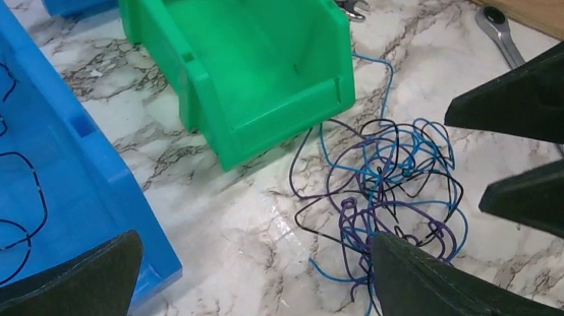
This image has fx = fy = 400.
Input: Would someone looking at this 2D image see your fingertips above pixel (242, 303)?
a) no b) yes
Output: b
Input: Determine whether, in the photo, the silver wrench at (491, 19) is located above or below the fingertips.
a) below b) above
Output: b
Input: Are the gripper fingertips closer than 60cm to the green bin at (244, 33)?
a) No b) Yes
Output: b
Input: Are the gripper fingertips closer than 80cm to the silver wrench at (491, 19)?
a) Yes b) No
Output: a
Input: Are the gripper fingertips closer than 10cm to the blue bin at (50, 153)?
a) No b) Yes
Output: a
